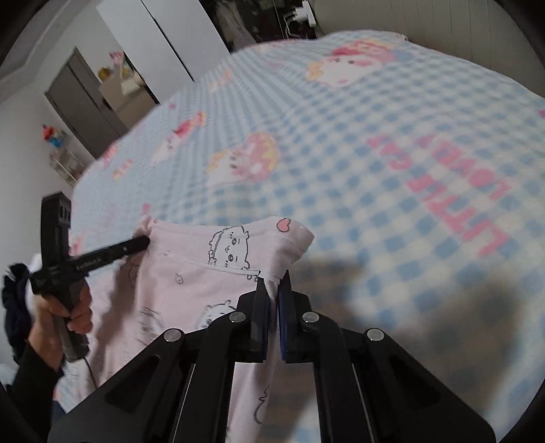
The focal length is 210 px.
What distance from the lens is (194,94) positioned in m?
0.702

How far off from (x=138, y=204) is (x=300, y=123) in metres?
0.391

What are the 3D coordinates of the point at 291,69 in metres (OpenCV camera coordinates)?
(0.048, -0.360, 0.395)

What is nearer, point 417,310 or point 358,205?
point 417,310

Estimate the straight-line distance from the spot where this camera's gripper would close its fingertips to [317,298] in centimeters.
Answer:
5.3

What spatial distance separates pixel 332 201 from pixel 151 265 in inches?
8.37

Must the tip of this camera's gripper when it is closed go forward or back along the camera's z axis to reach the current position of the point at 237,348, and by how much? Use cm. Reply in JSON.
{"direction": "back", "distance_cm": 6.3}

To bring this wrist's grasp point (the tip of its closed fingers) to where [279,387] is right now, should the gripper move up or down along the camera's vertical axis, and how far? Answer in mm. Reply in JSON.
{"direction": "down", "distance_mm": 87}

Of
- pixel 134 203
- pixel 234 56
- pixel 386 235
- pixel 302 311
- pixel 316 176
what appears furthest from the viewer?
pixel 234 56

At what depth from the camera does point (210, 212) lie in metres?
0.285

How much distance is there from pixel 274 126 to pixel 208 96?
1.576 ft

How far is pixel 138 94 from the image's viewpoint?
53.71 inches

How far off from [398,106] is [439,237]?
0.574 feet

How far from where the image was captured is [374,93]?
0.221 m

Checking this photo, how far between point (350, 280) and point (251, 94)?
50.5 centimetres

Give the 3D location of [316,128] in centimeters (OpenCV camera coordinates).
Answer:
(6.3, -13.3, 26.7)

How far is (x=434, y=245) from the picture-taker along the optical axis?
4.33 inches

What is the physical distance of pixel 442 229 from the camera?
0.110 metres

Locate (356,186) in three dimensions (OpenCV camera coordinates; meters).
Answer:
(0.085, -0.037, 0.194)

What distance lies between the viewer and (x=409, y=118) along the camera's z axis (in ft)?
0.573

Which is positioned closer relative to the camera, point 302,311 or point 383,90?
point 302,311

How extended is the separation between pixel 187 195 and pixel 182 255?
180 millimetres

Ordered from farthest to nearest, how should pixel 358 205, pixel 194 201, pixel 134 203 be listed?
1. pixel 134 203
2. pixel 194 201
3. pixel 358 205

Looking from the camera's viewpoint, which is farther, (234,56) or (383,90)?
(234,56)

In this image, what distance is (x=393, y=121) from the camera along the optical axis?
0.188 metres

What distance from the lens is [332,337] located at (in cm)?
6.5

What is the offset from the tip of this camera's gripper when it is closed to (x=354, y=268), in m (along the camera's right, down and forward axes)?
(0.065, -0.001, 0.027)
